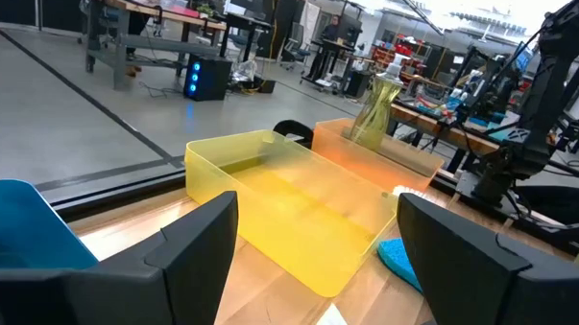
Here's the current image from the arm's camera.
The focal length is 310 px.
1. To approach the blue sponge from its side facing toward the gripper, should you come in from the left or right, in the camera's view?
left
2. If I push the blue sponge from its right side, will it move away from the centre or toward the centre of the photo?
toward the centre
